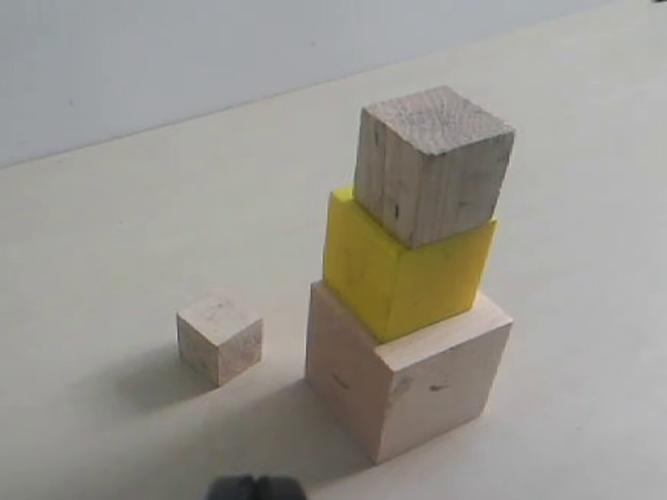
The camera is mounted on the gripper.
What's the depth of the yellow cube at x=401, y=289 in this frame? 14 inches
Looking at the small wood cube at x=221, y=337, how wide is it? 2 inches
what is distance of the small wood cube at x=221, y=337 to the camera 18 inches
Between the small wood cube at x=221, y=337 and the yellow cube at x=401, y=289, how far is it? 5 inches
